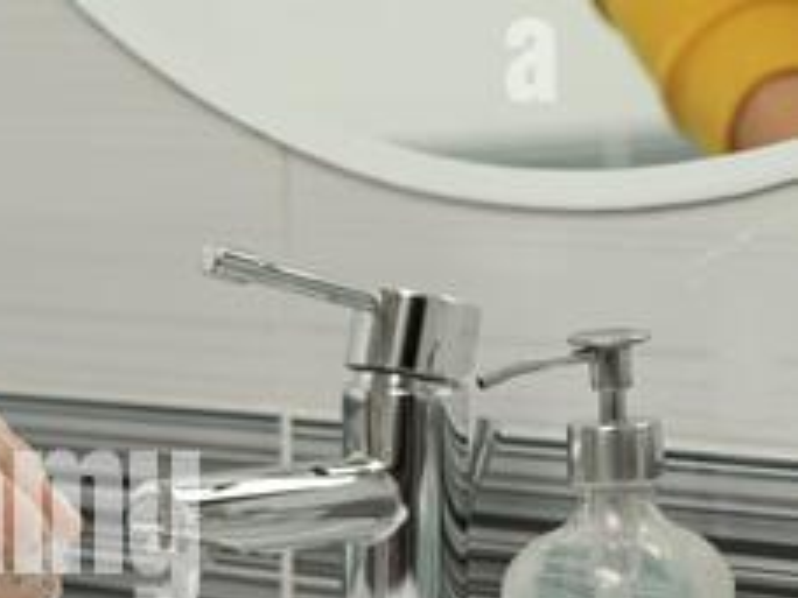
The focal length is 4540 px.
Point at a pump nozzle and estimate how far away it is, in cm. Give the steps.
Pixel: (614, 421)
Edge pixels: (572, 337), (635, 480)
Span in pixels = √((635 - 572)² + (480 - 337)²) = 156 px
Real span ≈ 5.1 cm
Depth = focal length × real span / span in pixels = 4540 × 5.1 / 156 = 148.4 cm
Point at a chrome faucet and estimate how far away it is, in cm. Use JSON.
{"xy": [376, 515], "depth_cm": 153.2}
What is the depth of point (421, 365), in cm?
152.1
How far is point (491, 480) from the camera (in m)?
1.587
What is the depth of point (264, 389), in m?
1.655
